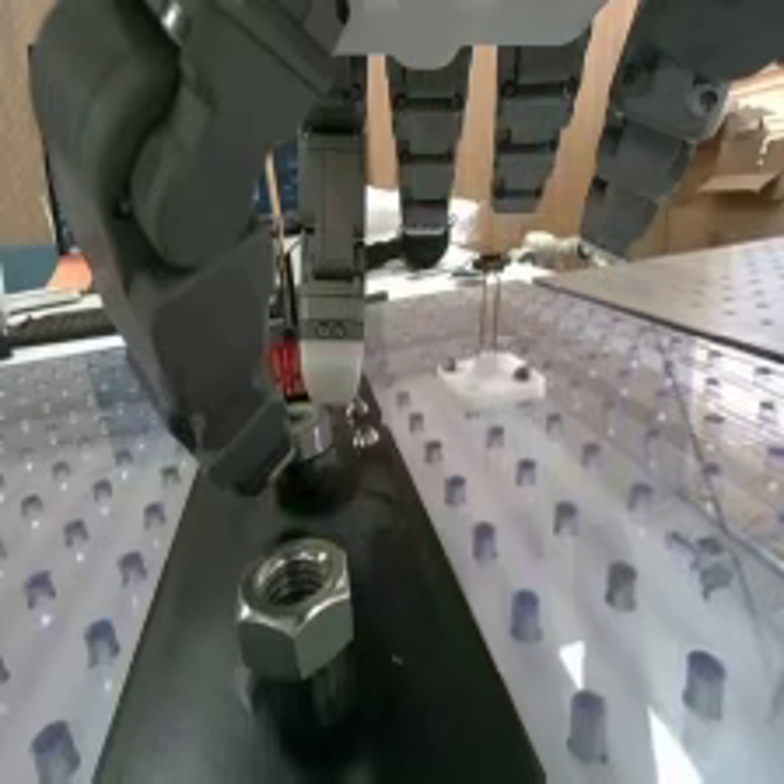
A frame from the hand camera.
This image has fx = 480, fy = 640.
From where the picture was taken, the large metal nut is about 3in away.
